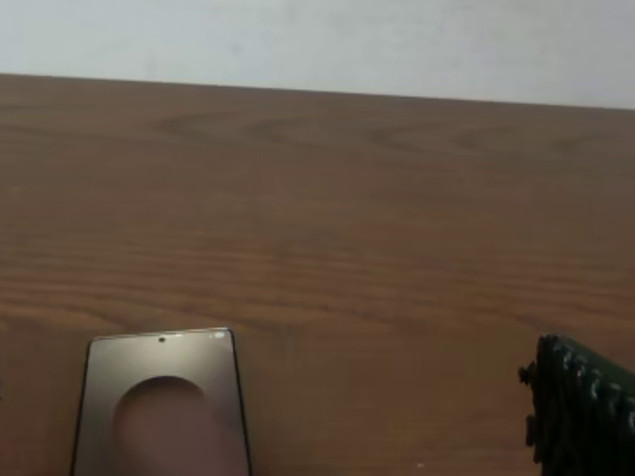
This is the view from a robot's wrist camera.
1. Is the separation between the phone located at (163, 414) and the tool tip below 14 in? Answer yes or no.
yes
